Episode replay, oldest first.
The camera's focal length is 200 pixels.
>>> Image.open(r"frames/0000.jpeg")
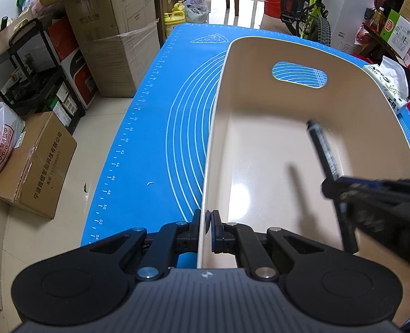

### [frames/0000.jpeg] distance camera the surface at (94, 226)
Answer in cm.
Its depth is about 21 cm.

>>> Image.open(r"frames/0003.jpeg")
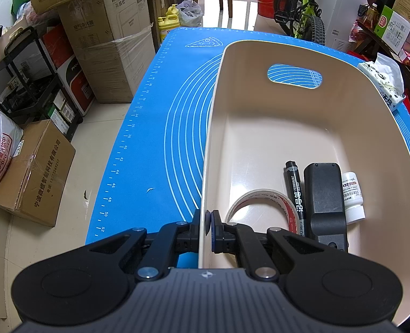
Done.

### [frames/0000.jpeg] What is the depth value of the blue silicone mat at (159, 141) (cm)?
Somewhere near 26 cm.

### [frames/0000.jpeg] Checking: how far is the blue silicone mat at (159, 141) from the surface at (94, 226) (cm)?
Somewhere around 14 cm.

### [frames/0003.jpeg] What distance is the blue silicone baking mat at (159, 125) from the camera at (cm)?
28 cm from the camera.

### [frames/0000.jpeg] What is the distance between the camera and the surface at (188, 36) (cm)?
41 cm, roughly.

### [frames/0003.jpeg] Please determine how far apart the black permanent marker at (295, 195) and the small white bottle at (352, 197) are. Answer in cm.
Approximately 7 cm.

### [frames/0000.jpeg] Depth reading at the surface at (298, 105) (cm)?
Estimated at 26 cm.

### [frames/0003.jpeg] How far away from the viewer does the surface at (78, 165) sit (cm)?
Estimated at 77 cm.

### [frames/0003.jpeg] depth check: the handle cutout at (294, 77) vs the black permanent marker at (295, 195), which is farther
The handle cutout is further away.

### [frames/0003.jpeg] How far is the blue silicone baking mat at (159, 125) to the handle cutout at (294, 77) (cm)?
Looks like 28 cm.

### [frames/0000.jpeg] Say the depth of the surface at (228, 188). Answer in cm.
It's about 23 cm away.

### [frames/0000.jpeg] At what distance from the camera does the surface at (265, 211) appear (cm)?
It's roughly 22 cm from the lens.

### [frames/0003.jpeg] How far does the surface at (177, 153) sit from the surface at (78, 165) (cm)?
74 cm

